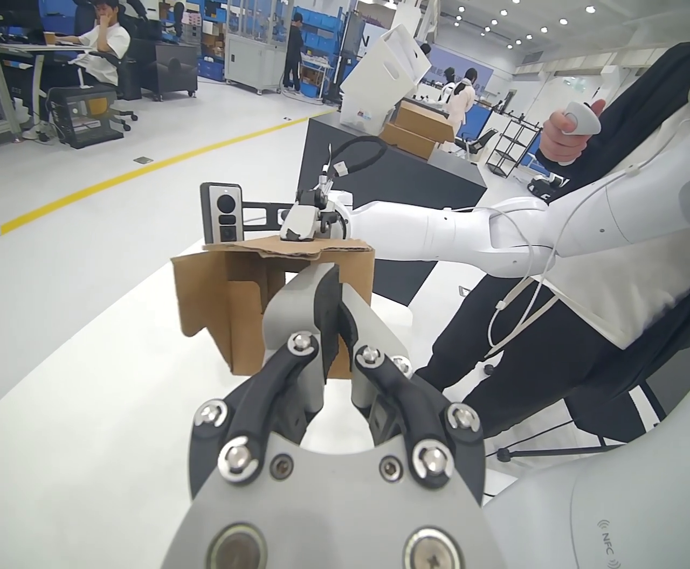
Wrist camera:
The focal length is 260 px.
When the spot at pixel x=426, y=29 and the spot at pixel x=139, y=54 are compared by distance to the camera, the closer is the spot at pixel x=139, y=54.
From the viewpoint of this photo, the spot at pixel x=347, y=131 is 1.0 meters away.
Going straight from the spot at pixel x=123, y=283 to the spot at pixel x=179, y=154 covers 1.7 meters.
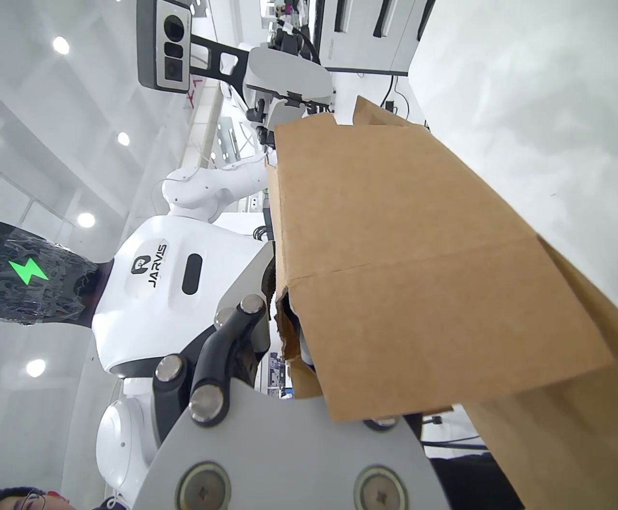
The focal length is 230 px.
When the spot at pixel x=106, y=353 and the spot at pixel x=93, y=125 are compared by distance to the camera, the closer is the spot at pixel x=106, y=353.
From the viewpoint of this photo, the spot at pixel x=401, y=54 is 0.7 meters away.
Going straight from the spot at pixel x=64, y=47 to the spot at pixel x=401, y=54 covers 5.1 meters.
